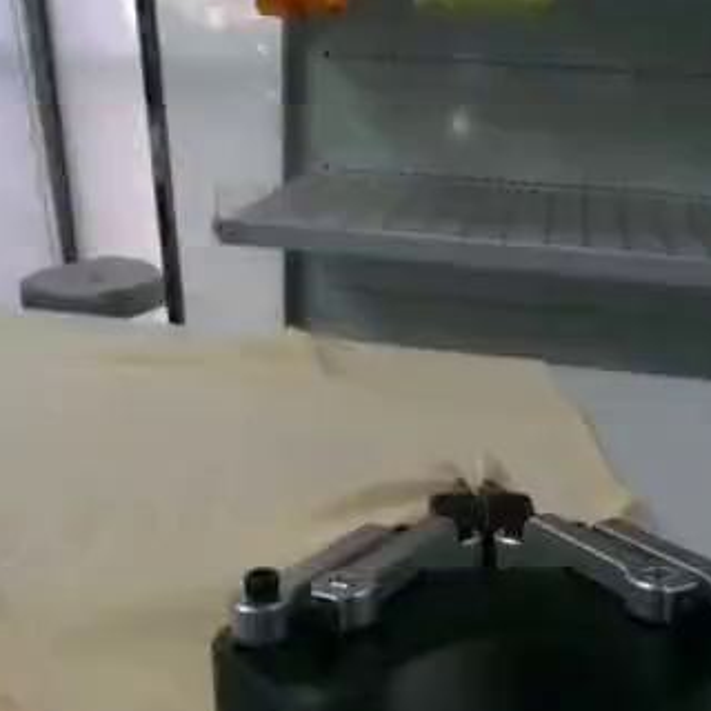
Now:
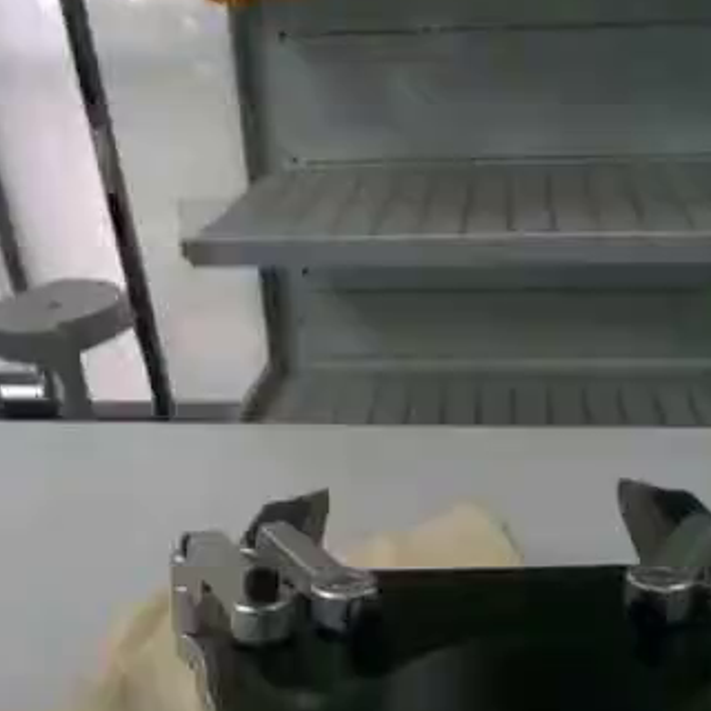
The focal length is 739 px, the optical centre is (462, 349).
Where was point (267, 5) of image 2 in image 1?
[314, 25]
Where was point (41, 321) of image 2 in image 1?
[85, 289]
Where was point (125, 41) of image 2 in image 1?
[193, 53]
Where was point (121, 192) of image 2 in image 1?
[167, 168]
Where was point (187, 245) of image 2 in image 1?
[219, 223]
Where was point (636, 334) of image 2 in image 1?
[624, 357]
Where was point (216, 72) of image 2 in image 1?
[269, 82]
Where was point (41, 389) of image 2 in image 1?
hidden
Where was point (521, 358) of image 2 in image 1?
hidden
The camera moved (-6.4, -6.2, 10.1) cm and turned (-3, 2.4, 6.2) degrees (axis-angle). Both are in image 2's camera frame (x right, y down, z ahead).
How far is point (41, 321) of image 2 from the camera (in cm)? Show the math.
In image 1: (85, 289)
Lens distortion: small
Without the rotation = (85, 289) rotated by (3, -2.4, -6.2) degrees = (37, 292)
Shift in y = 292 − 321 = -29 px
Pixels from centre = 292 − 349 = -57 px
Depth = (focal length × move down − pixels from centre × move ahead) ÷ shift = (739 × (-6.2) − (-57) × 10.1) ÷ (-29) = (-4581.8 − (-575.7)) ÷ (-29) = -4006.1 ÷ (-29) = 138.1 cm
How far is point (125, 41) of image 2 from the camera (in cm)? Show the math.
In image 1: (193, 53)
Lens distortion: small
Without the rotation = (193, 53) rotated by (3, -2.4, -6.2) degrees = (117, 36)
Shift in x = 117 − 125 = -8 px, too small to triangulate
Depth by eye ≈ 141.5 cm
